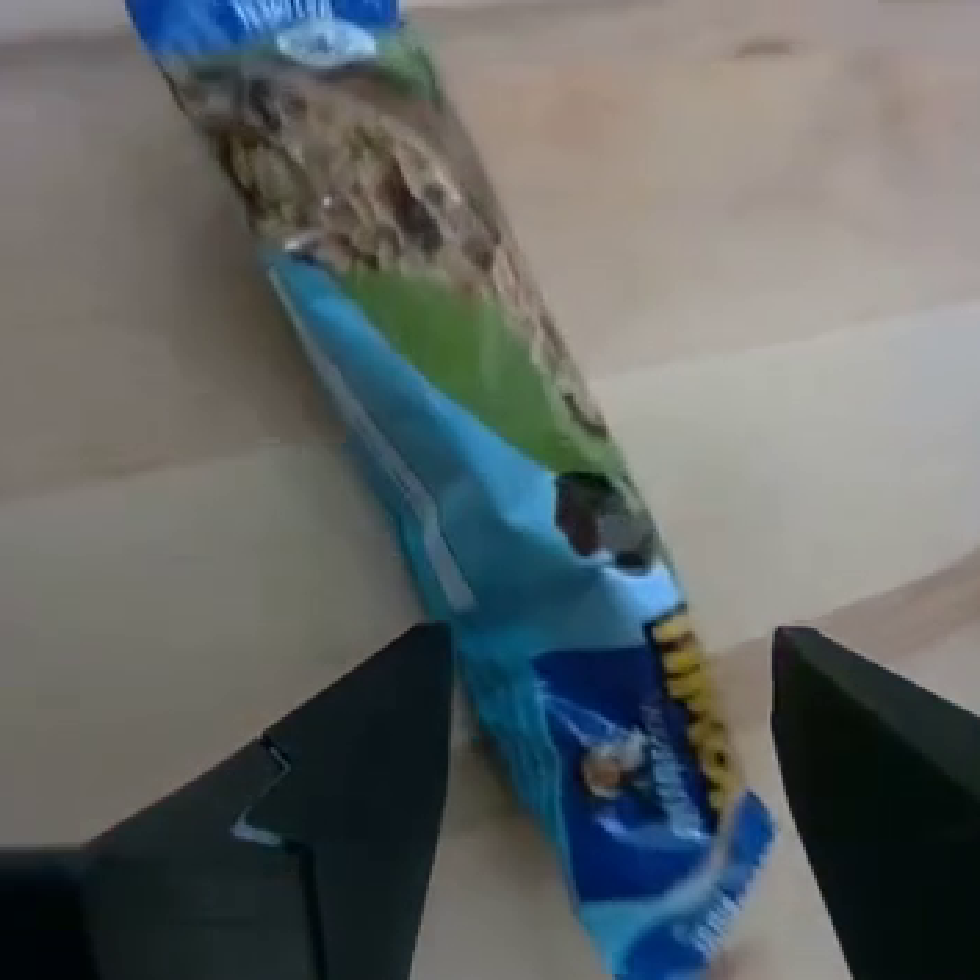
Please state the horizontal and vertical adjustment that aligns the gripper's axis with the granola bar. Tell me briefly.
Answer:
Correction is 17mm left and 29mm up.
